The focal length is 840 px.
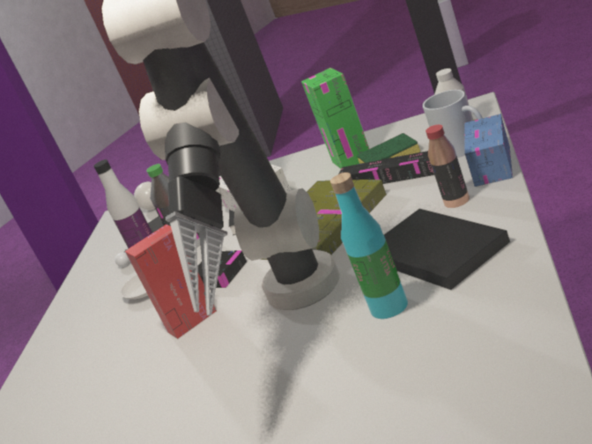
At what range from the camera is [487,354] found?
111.9cm

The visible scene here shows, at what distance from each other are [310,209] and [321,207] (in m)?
0.21

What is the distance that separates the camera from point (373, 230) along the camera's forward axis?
1212mm

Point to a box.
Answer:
(336, 116)

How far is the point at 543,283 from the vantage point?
120.9 cm

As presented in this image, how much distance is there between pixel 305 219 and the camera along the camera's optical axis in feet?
4.42

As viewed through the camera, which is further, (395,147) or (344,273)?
(395,147)

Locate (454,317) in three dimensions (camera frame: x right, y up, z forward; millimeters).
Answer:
(227, -137, 1214)

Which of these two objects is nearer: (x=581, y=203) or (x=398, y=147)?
(x=398, y=147)

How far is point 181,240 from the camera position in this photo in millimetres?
1082

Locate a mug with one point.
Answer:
(450,115)

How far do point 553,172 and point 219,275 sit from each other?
1.66 meters

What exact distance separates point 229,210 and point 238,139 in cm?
55.3

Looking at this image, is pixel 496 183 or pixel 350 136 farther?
pixel 350 136

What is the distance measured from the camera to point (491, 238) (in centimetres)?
131.3

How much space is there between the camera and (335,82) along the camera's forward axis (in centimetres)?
170.6

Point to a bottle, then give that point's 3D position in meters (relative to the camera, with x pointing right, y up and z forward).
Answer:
[368, 253], at (0.105, -0.045, 1.217)

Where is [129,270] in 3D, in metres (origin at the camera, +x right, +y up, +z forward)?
(-0.348, -0.100, 1.745)

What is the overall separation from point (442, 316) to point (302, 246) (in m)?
0.25

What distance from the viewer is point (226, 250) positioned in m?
1.66
